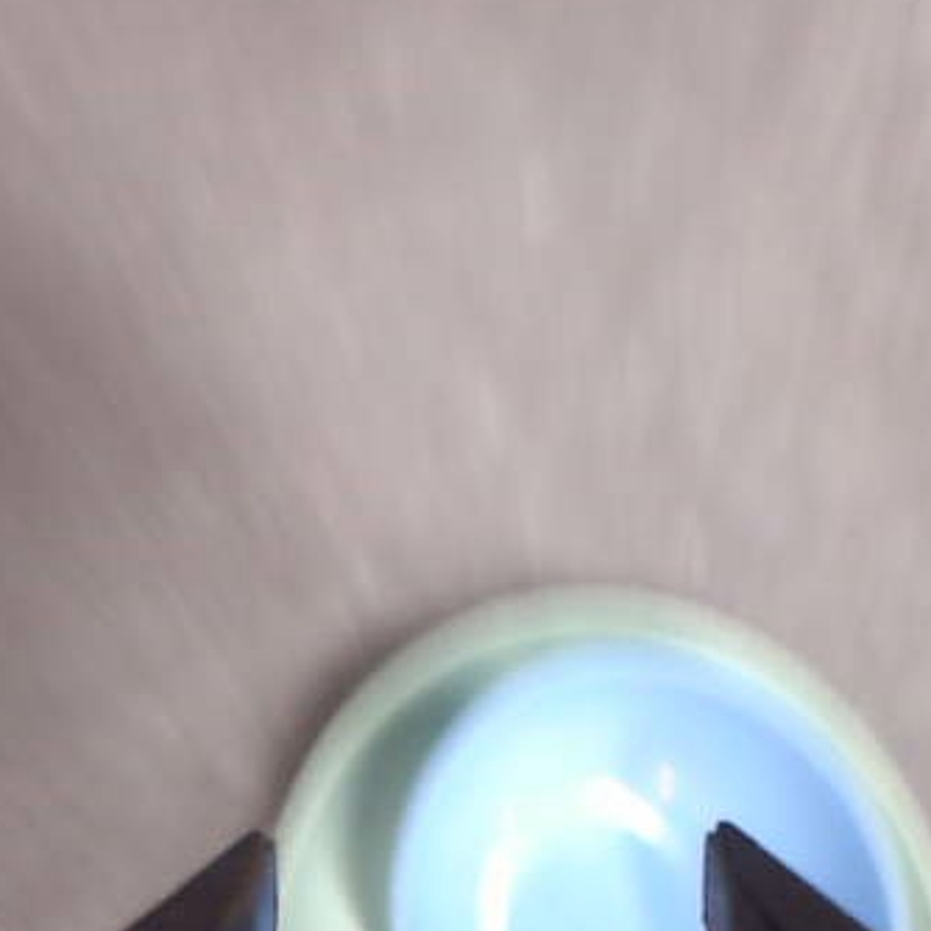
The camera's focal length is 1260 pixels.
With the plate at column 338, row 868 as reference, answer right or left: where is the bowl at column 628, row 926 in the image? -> Right.
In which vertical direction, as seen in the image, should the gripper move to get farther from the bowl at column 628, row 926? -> Up.
